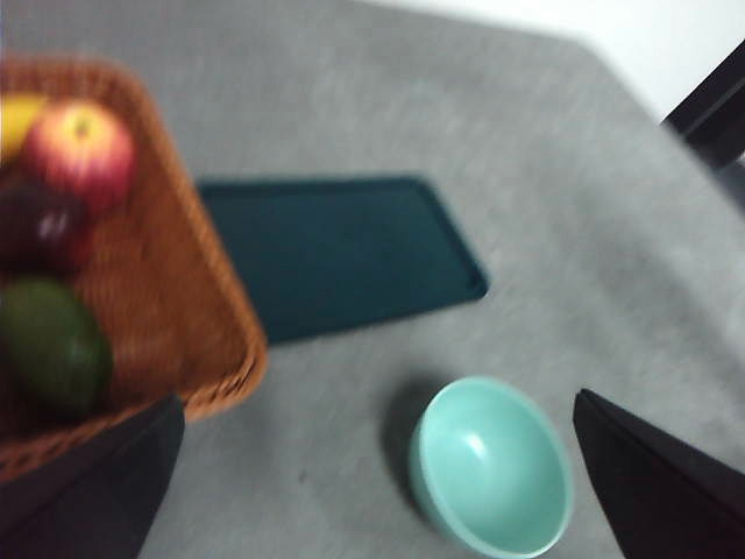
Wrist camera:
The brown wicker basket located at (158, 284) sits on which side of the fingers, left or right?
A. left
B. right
A

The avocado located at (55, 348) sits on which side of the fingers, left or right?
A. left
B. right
A

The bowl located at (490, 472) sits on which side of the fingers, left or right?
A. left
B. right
B

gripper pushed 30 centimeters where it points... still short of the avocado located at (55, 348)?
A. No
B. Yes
A

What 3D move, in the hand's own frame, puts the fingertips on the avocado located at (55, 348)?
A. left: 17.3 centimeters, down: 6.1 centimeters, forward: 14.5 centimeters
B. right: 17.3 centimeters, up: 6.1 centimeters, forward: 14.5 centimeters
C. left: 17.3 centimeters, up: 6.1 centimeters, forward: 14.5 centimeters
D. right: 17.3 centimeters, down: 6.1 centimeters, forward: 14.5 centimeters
A

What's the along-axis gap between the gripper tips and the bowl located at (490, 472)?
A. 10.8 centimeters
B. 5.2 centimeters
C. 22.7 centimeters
C

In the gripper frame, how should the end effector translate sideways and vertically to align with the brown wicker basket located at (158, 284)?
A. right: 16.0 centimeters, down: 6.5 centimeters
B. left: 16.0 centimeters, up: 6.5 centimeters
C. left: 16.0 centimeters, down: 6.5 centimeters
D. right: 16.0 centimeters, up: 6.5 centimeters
C

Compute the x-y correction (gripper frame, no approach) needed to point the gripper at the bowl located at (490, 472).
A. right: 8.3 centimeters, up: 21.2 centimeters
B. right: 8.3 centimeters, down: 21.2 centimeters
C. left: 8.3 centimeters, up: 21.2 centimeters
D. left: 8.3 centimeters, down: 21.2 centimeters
B

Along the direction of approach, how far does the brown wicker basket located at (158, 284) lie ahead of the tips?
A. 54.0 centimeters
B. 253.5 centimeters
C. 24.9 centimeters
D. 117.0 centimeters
C

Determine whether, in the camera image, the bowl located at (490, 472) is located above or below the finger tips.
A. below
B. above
A

